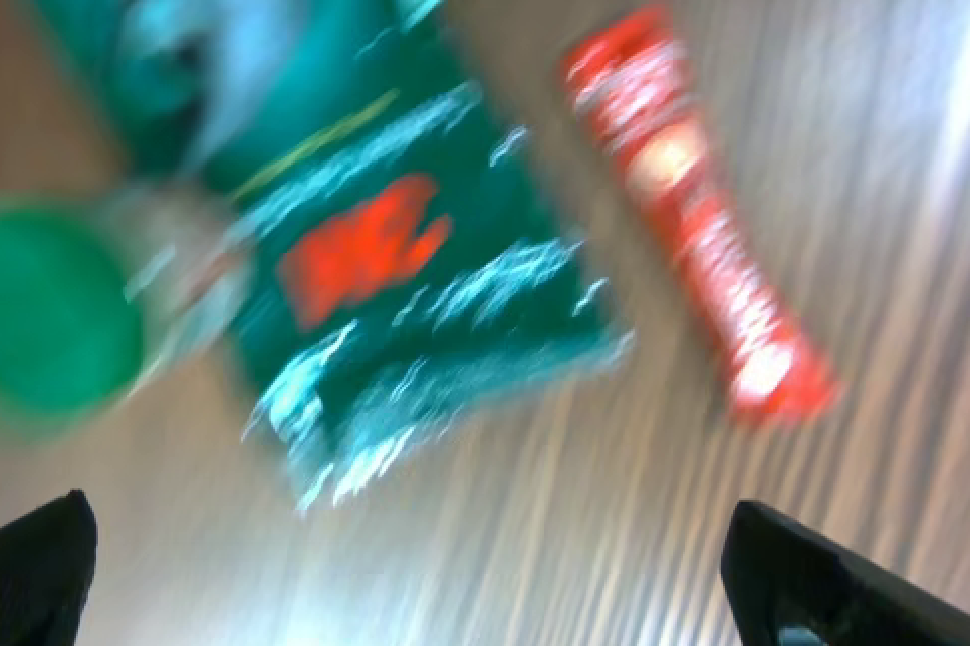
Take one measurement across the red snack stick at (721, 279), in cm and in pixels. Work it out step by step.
Actual size ≈ 16.4 cm
Opposite edges: (604, 29), (788, 422)
Apparent size = √((788 - 604)² + (422 - 29)²) = 434 px
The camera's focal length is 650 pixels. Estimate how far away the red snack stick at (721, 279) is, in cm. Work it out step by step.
Distance from the camera = focal length · actual size / apparent size = 650 · 16.4 / 434 = 24.6 cm
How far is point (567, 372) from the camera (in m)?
0.255
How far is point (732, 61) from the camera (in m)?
0.235
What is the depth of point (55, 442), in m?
0.291
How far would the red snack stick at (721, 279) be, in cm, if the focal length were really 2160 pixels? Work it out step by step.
Distance from the camera = focal length · actual size / apparent size = 2160 · 16.4 / 434 = 81.6 cm
